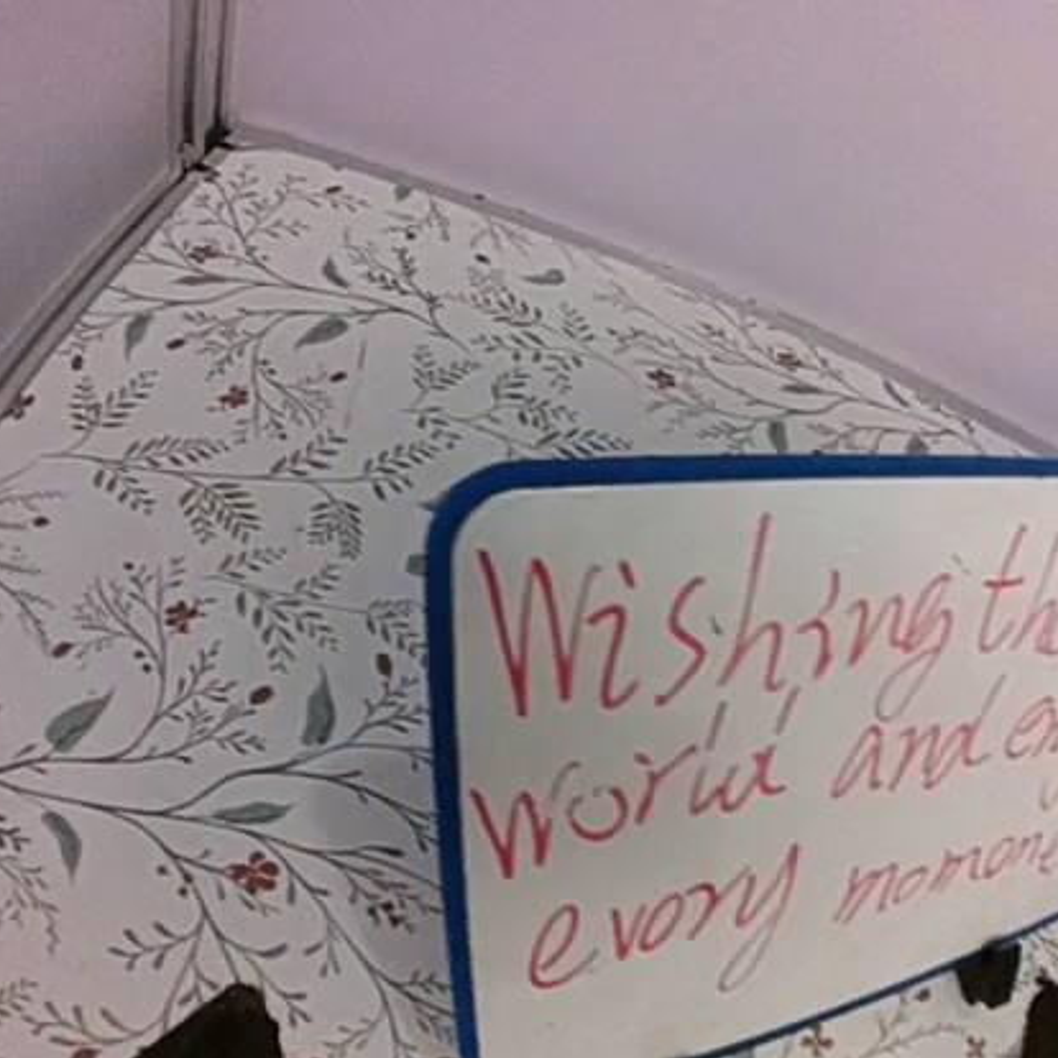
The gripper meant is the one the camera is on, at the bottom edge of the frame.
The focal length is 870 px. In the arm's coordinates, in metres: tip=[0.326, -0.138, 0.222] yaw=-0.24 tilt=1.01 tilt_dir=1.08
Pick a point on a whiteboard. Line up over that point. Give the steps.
Whiteboard: at (793, 727)
Where the gripper would land: (423, 1043)
Offset right in the picture ≈ 0.081 m
Offset up in the picture ≈ 0.088 m
Picture right, in the arm's axes = (cos(yaw), sin(yaw)) = (cos(-0.24), sin(-0.24)) = (0.971, -0.238)
Picture up, in the arm's axes = (-sin(yaw), cos(yaw)) = (0.238, 0.971)
Move = offset right × picture right + offset up × picture up = 0.081 × (0.971, -0.238) + 0.088 × (0.238, 0.971) = (0.100, 0.066) m
New position = tip + move = (0.326, -0.138) + (0.100, 0.066) = (0.426, -0.072) m
Distance to move = √(0.100² + 0.066²) = 0.120 m
Lined up to begin with (within 0.02 m)? 0.120 ≥ 0.02, so no
